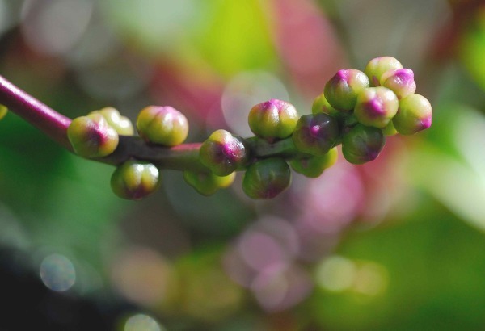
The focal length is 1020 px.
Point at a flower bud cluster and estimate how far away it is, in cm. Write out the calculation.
Location: (275, 134)
Edges: (0, 115), (430, 108)
Size in pixels = sqrt((430 - 0)^2 + (115 - 108)^2) = 430 px
Real size: about 4.2 cm
Depth = focal length * real size / size in pixels = 1020 * 4.2 / 430 = 10.0 cm
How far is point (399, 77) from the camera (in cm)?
9.7
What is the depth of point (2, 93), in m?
0.098
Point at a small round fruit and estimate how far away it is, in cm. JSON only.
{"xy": [208, 182], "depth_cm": 10.5}
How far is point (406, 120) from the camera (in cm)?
9.6
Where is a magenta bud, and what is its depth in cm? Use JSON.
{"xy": [223, 152], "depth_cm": 9.6}
